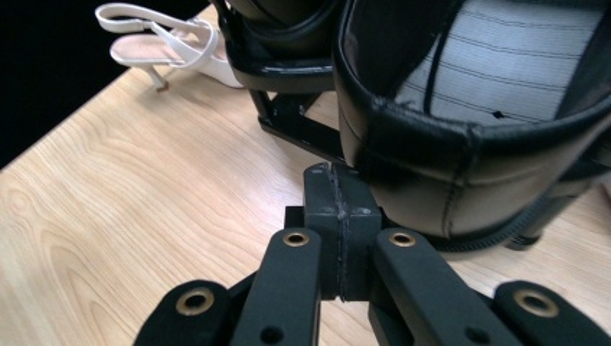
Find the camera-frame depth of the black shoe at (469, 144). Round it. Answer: 0.07 m.
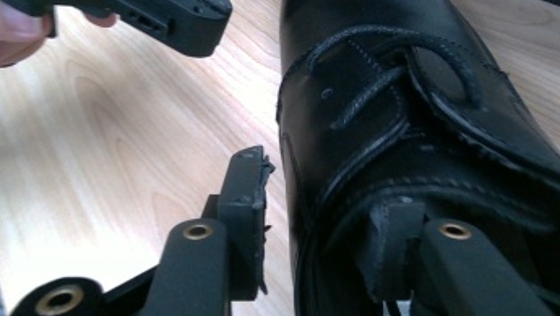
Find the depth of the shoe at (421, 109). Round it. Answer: 0.08 m.
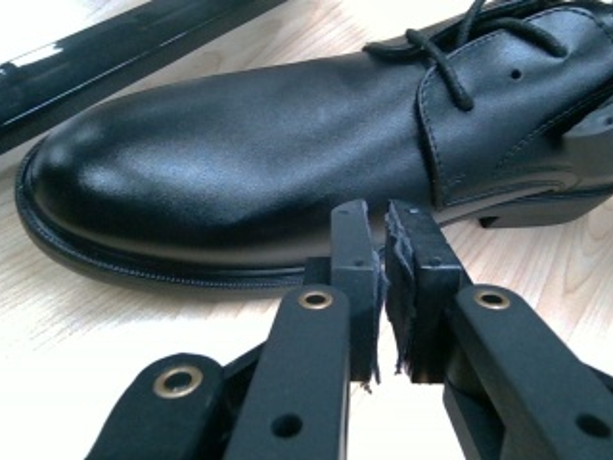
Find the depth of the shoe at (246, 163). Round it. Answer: 0.13 m.
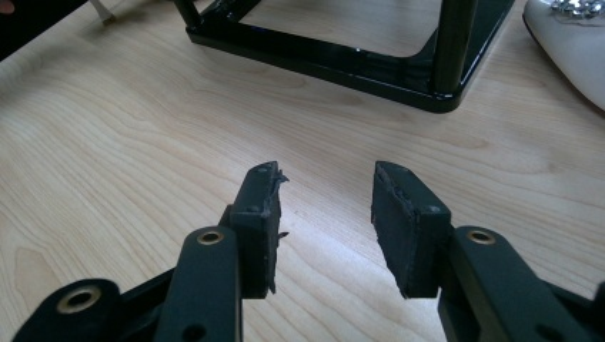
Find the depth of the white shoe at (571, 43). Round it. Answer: 0.17 m.
